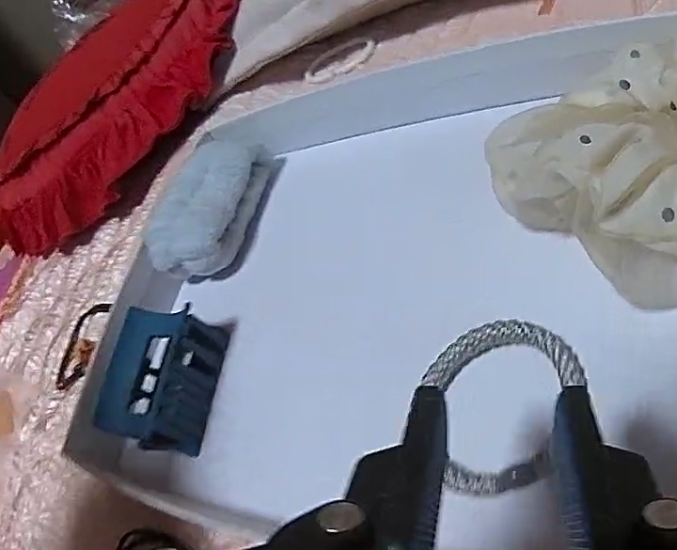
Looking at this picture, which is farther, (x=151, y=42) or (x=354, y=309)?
(x=151, y=42)

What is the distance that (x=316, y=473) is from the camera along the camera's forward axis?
8.10 inches

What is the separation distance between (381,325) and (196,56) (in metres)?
0.266

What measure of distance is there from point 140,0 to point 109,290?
11.04 inches

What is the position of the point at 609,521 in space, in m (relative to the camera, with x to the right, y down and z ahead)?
(0.038, 0.038, 0.074)

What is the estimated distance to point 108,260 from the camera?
0.402 meters

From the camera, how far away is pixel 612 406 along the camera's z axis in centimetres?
15.8

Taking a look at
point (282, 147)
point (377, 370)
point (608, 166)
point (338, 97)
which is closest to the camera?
point (608, 166)

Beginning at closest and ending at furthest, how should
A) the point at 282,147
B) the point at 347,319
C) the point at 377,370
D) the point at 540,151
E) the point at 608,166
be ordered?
the point at 608,166 < the point at 540,151 < the point at 377,370 < the point at 347,319 < the point at 282,147

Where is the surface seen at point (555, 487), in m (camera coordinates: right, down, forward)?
(0.061, 0.064, 0.154)

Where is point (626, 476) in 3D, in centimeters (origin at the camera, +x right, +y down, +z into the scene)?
(4.6, 3.4, 8.3)

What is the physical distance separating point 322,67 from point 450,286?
23.1cm

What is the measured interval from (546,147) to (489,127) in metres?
0.069

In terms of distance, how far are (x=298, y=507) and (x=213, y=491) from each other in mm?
48

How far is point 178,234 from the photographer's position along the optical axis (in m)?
0.294

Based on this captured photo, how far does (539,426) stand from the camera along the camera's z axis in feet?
0.549

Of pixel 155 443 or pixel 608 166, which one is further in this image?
pixel 155 443

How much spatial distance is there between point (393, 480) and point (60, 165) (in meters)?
0.412

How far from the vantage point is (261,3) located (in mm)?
367

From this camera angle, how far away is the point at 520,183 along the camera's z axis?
198 millimetres

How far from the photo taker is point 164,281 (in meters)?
0.318

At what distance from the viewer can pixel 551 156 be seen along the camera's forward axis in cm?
18.7

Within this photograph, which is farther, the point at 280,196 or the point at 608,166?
the point at 280,196
